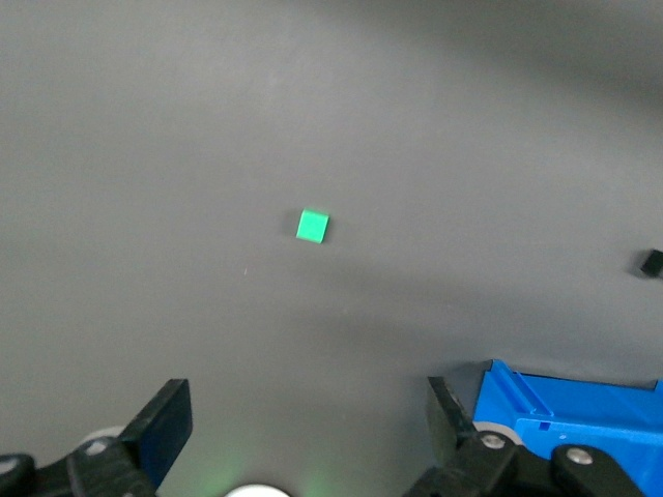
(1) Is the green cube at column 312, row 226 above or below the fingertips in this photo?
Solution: Above
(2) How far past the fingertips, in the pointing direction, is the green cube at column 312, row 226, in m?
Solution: About 0.388 metres
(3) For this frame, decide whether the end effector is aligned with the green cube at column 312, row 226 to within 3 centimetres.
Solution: No
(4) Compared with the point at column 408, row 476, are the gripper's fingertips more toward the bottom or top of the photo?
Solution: Top
